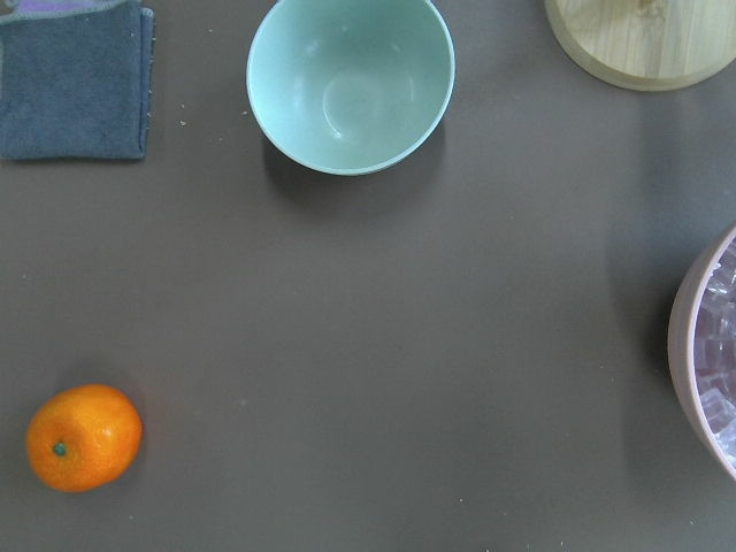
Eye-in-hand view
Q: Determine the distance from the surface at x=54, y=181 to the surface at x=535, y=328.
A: 38.6 centimetres.
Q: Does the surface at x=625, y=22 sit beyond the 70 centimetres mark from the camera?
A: No.
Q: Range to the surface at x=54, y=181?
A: 42.1 centimetres.
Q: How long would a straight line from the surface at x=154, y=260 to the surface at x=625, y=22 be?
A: 38.1 centimetres.
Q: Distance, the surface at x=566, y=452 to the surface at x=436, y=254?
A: 16.4 centimetres.
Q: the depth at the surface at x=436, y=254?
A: 38.5 centimetres.
